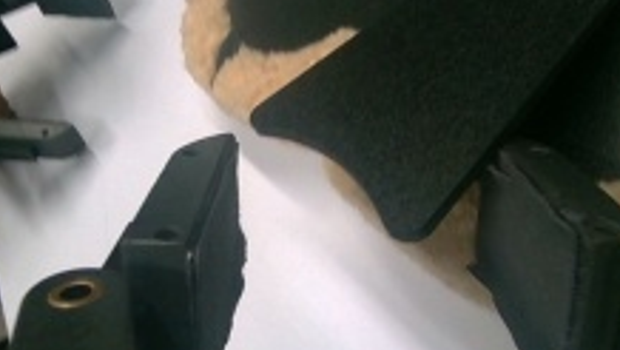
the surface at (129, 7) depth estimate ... 313 mm
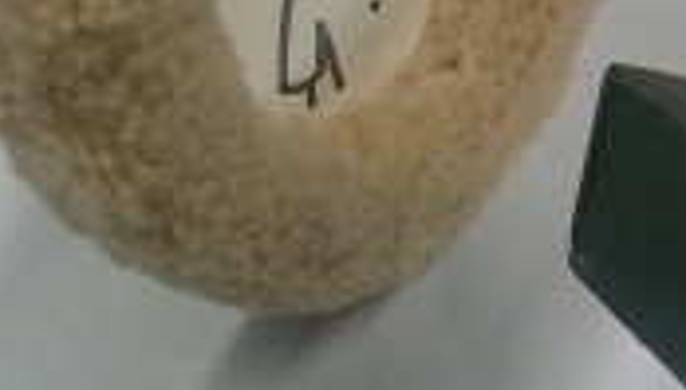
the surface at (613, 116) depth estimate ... 99 mm
